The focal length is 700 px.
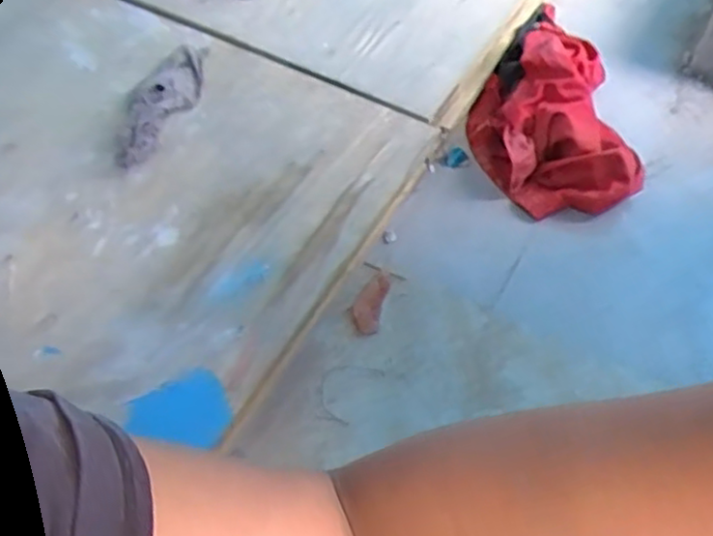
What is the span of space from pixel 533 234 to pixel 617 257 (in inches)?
4.58

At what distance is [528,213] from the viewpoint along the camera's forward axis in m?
1.015

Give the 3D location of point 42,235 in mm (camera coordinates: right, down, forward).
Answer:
(-386, -40, 864)

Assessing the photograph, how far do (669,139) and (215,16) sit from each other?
73.1 centimetres

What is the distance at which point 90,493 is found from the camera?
213 millimetres

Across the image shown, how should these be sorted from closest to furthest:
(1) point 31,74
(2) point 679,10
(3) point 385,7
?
(1) point 31,74 → (3) point 385,7 → (2) point 679,10

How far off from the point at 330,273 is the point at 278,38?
1.339 feet

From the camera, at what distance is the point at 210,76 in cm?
102.2

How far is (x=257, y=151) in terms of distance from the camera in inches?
38.31

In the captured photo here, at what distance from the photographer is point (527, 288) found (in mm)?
952

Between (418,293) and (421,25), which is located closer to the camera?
(418,293)

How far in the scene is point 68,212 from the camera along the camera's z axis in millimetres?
892

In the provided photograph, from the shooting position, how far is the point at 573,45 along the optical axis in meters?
1.082

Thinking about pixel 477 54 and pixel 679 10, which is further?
pixel 679 10

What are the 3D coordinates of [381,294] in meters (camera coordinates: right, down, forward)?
(0.032, 0.035, 0.926)

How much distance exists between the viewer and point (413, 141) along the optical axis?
950mm

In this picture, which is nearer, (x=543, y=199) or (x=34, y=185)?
(x=34, y=185)

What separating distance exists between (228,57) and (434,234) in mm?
402

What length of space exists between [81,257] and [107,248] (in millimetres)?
45

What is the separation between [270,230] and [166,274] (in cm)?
13.5

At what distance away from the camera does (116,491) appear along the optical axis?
217mm

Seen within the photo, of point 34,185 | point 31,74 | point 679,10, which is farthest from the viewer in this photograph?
point 679,10

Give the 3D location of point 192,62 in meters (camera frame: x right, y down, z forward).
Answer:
(-0.238, -0.298, 1.022)
